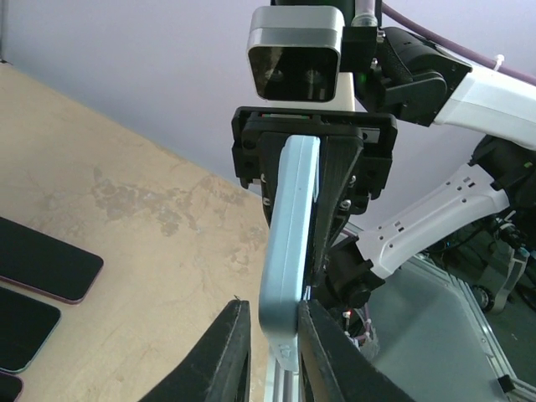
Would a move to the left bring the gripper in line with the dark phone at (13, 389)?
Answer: Yes
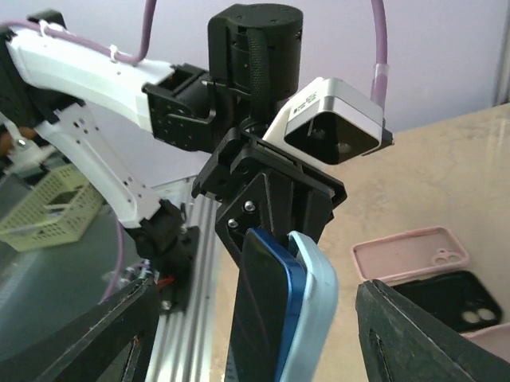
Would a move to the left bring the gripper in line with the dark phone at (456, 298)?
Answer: No
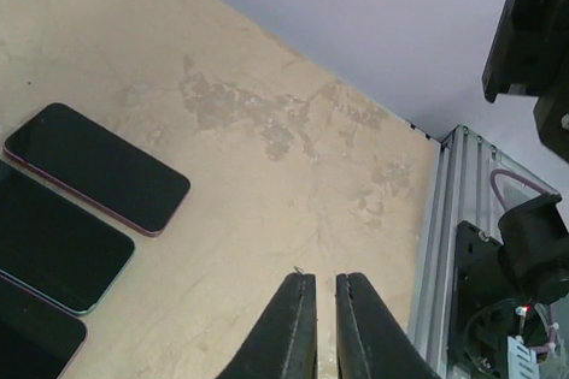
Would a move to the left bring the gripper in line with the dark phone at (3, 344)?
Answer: Yes
